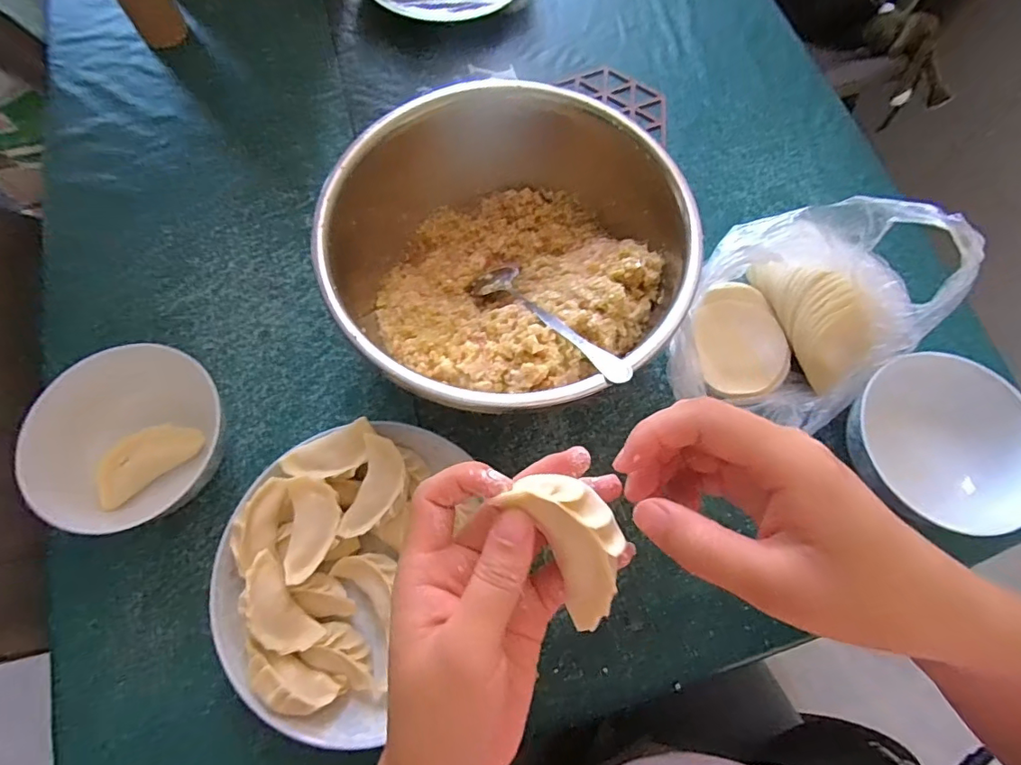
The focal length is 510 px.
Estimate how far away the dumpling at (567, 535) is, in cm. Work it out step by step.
Edges: (516, 479), (609, 615)
Real span parallel to the image plane ≈ 6.4 cm
Apparent span = √((609 - 516)² + (615 - 479)²) = 165 px
Distance from the camera = focal length · real span / apparent span = 510 · 6.4 / 165 = 19.8 cm
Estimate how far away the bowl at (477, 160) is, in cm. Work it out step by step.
Edges: (312, 246), (702, 246)
Real span parallel to the image plane ≈ 29.9 cm
Apparent span = 702 - 312 = 390 px
Distance from the camera = focal length · real span / apparent span = 510 · 29.9 / 390 = 39.1 cm
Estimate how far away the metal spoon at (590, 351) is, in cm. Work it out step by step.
Edges: (479, 277), (632, 375)
Real span parallel to the image plane ≈ 12.9 cm
Apparent span = √((632 - 479)² + (375 - 277)²) = 182 px
Distance from the camera = focal length · real span / apparent span = 510 · 12.9 / 182 = 36.1 cm
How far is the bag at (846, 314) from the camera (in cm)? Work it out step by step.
Edges: (696, 297), (966, 297)
Real span parallel to the image plane ≈ 19.2 cm
Apparent span = 966 - 696 = 270 px
Distance from the camera = focal length · real span / apparent span = 510 · 19.2 / 270 = 36.3 cm
